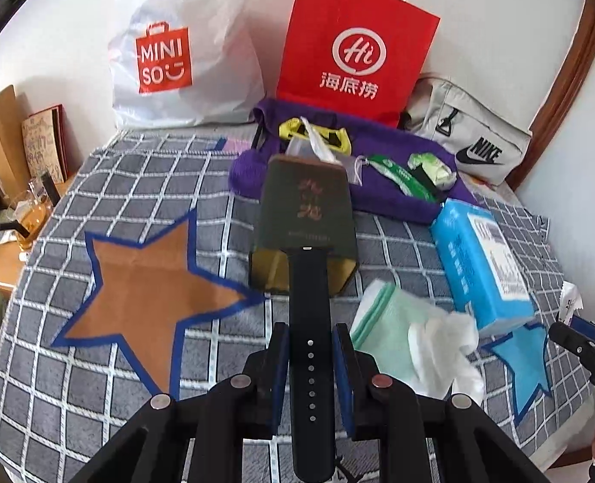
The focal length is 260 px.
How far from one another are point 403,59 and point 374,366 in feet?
1.463

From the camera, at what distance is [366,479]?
0.424ft

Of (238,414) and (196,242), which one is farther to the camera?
(196,242)

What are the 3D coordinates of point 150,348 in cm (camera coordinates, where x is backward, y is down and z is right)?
(-16.7, 7.9, -11.4)

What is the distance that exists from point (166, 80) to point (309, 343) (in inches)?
14.12

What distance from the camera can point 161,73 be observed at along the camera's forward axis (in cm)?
26.3

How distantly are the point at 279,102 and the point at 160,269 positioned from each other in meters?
0.324

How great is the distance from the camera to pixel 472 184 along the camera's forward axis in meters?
0.455

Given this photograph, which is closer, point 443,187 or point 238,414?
point 238,414

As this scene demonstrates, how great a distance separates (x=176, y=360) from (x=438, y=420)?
17.5 cm

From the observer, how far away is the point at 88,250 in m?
0.202

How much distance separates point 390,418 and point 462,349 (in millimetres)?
178

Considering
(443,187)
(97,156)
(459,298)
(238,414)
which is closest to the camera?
(238,414)

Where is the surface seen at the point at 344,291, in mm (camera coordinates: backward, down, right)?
(-234, 45, 42)

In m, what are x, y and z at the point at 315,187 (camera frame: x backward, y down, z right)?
(-0.223, -0.047, 0.015)

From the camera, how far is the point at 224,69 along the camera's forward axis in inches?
11.30

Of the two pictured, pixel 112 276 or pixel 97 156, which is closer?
pixel 112 276

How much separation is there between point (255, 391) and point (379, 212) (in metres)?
0.269

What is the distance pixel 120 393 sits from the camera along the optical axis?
0.453 ft

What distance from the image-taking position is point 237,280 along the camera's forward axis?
21.9cm

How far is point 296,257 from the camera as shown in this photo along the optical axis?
0.139 metres

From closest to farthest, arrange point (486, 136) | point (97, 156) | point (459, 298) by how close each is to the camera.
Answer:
point (459, 298), point (97, 156), point (486, 136)

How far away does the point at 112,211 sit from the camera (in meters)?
0.239
